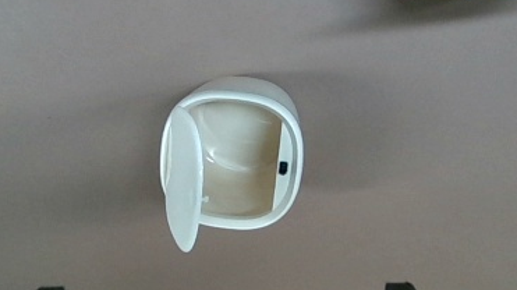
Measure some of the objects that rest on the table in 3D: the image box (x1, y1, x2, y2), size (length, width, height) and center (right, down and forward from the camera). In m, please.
1. white plastic container: [160, 77, 304, 251], [0.145, 0.135, 0.141], [-0.022, -0.002, 0.563] m

